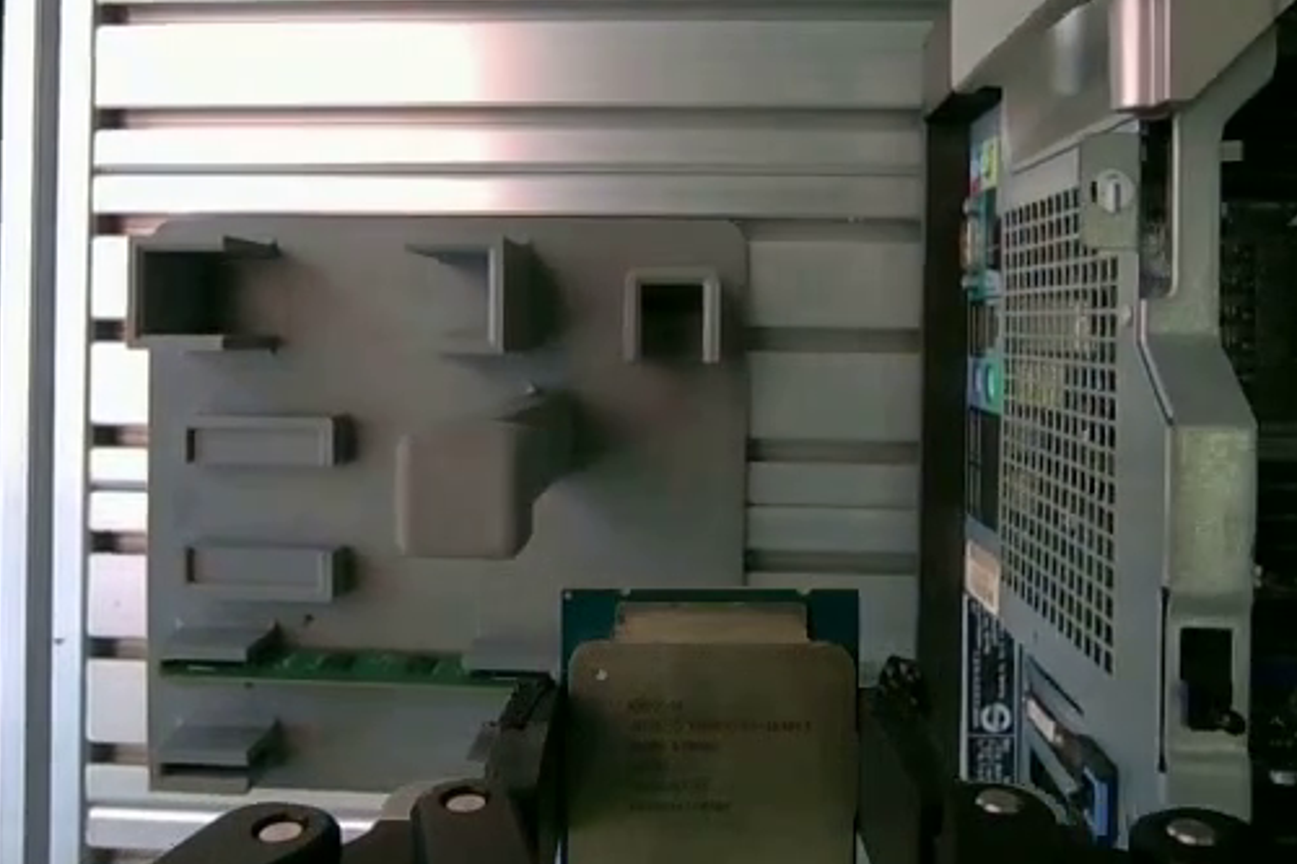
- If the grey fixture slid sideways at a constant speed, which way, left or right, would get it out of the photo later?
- Right.
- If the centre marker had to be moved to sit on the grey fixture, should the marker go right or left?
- Left.
